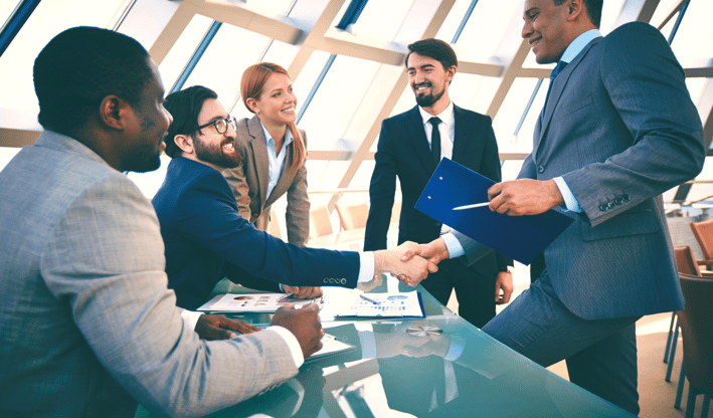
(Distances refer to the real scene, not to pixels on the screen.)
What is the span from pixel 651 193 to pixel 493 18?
964 cm

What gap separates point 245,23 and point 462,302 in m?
4.76

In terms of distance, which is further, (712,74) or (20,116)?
(712,74)

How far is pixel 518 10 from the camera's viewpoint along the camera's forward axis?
27.9 ft

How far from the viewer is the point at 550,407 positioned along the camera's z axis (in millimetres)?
712

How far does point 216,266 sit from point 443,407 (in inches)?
39.0

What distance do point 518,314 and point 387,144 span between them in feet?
3.93

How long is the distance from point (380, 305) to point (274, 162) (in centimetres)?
136

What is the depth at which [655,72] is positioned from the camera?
961mm

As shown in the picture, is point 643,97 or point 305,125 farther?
point 305,125

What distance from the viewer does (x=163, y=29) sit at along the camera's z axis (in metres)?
4.66

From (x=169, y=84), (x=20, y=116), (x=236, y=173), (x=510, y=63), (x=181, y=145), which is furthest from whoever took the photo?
(x=510, y=63)

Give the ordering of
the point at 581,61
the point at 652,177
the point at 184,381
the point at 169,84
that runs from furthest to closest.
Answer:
1. the point at 169,84
2. the point at 581,61
3. the point at 652,177
4. the point at 184,381

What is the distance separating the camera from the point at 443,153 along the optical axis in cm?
217

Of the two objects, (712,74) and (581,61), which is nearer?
(581,61)

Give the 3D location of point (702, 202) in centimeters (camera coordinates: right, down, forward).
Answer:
(517, -10, 632)

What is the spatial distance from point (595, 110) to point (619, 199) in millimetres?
245

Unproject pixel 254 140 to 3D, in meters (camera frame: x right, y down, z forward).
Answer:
(-0.57, -0.39, 2.38)

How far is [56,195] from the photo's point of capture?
0.62 metres

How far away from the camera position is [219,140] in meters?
1.60

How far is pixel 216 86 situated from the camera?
892cm

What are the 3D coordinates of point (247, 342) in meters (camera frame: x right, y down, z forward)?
(-0.19, 0.24, 0.76)

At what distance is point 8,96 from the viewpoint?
7.70 m
